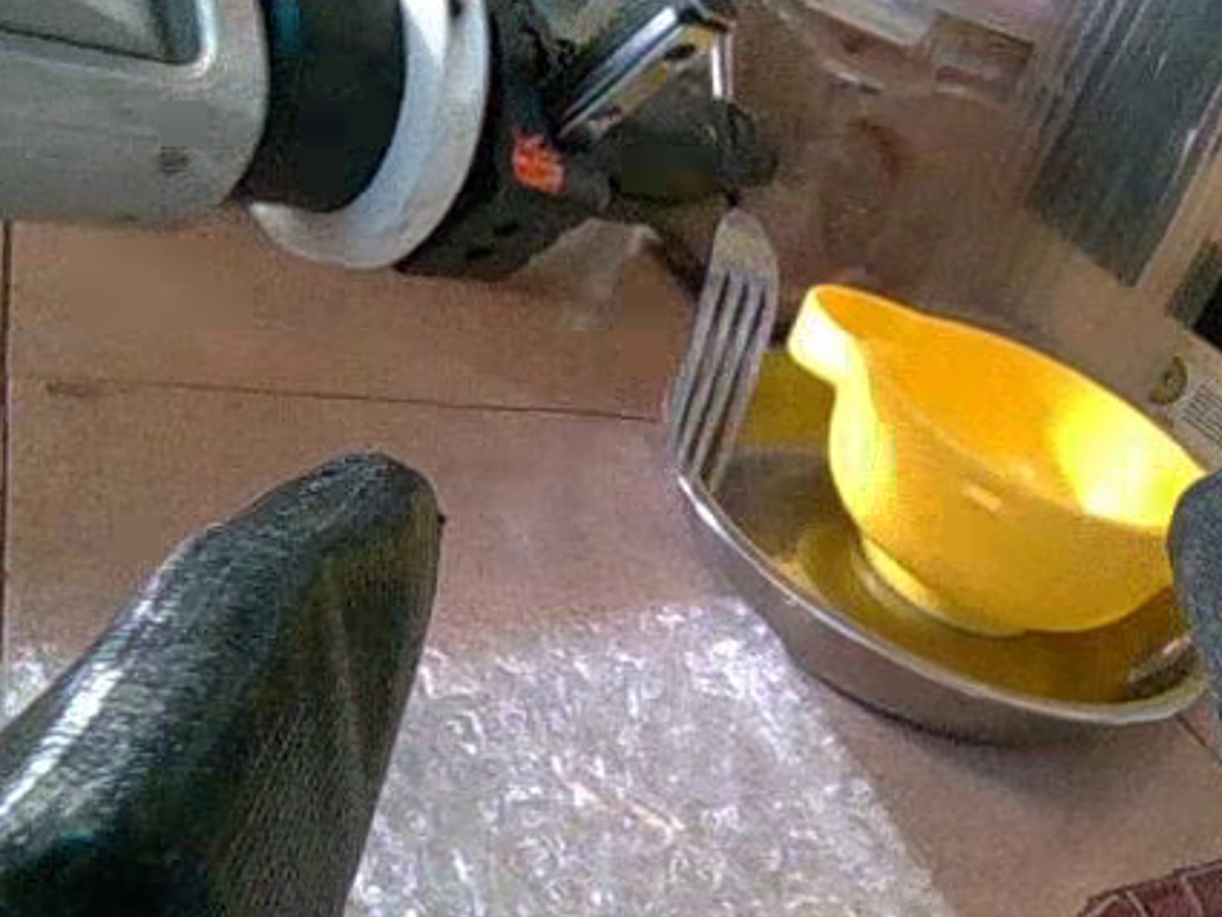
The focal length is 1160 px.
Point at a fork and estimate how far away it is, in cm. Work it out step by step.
Position in the image: (708, 398)
Endpoints: (689, 475), (760, 226)
Size in the image = sqrt((760 - 689)**2 + (475 - 226)**2) = 259 px
True size ~ 6.9 cm
Depth = focal length * true size / size in the image = 1160 * 6.9 / 259 = 30.9 cm
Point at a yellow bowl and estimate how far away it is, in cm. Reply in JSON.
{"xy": [1010, 495], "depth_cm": 27.4}
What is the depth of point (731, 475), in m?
0.335
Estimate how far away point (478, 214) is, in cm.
21.3
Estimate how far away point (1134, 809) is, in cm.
28.3
